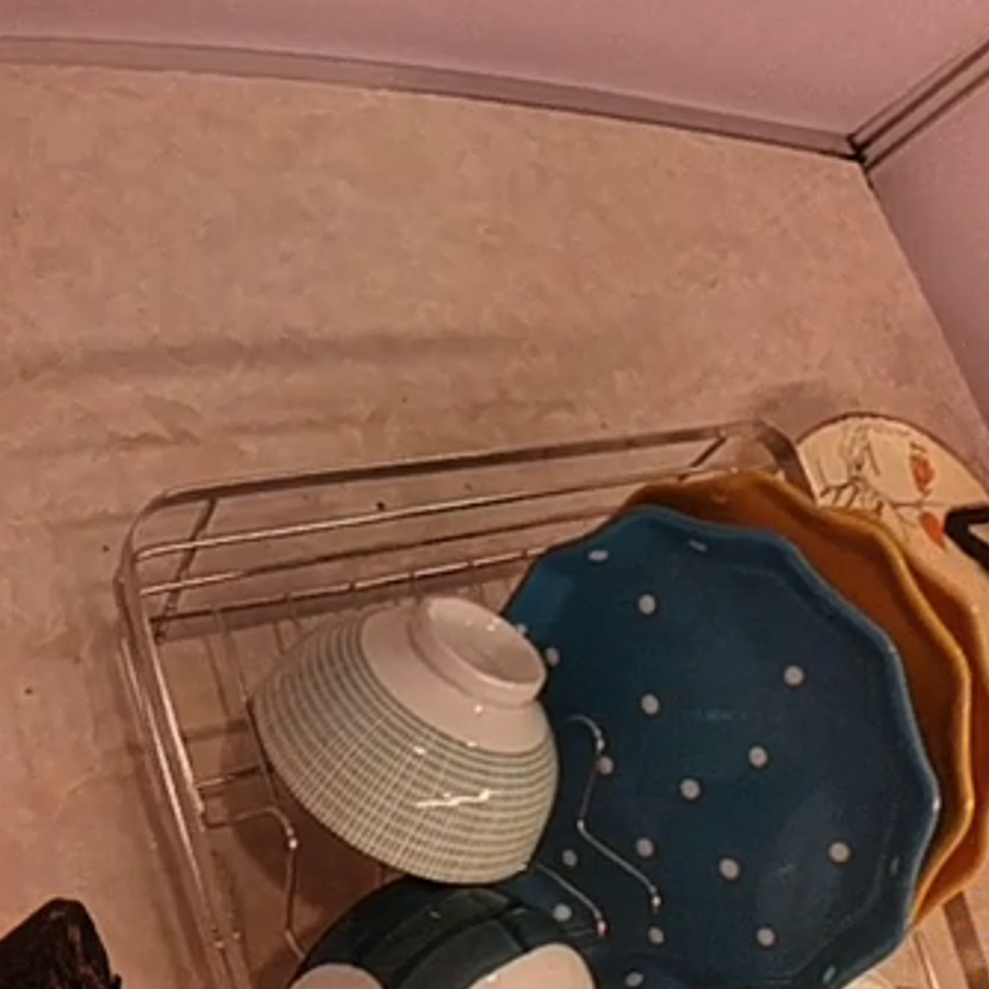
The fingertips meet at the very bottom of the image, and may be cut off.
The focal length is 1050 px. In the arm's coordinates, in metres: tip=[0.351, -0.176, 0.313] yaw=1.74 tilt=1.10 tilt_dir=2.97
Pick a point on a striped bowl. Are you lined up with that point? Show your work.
Striped bowl: at (404, 738)
Going straight down, the gripper lands at: (79, 970)
Gap right in the image: about 0.073 m
Gap up in the image: about 0.077 m
Image right, in the arm's axes = (cos(yaw), sin(yaw)) = (cos(1.74), sin(1.74)) = (-0.168, 0.986)
Image up, in the arm's axes = (-sin(yaw), cos(yaw)) = (-0.986, -0.168)
Move = gap right * image right + gap up * image up = 0.073 * (-0.168, 0.986) + 0.077 * (-0.986, -0.168) = (-0.088, 0.059) m
Goal = tip + move = (0.351, -0.176) + (-0.088, 0.059) = (0.263, -0.117) m
Distance to move = sqrt((-0.088)^2 + 0.059^2) = 0.106 m
Lined up (within 0.02 m)? 0.106 >= 0.02, so no
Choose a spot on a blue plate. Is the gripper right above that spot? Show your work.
Blue plate: at (729, 753)
Going straight down, the gripper lands at: (79, 970)
Gap right in the image: about 0.192 m
Gap up in the image: about 0.082 m
Image right, in the arm's axes = (cos(yaw), sin(yaw)) = (cos(1.74), sin(1.74)) = (-0.168, 0.986)
Image up, in the arm's axes = (-sin(yaw), cos(yaw)) = (-0.986, -0.168)
Move = gap right * image right + gap up * image up = 0.192 * (-0.168, 0.986) + 0.082 * (-0.986, -0.168) = (-0.113, 0.176) m
Goal = tip + move = (0.351, -0.176) + (-0.113, 0.176) = (0.238, 0.000) m
Distance to move = sqrt((-0.113)^2 + 0.176^2) = 0.209 m
Lined up (within 0.02 m)? 0.209 >= 0.02, so no
